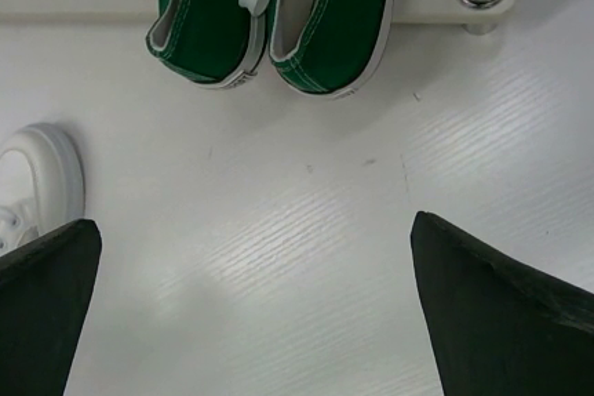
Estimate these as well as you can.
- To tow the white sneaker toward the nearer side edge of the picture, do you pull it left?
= yes
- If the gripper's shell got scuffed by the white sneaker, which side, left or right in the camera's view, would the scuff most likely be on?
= left
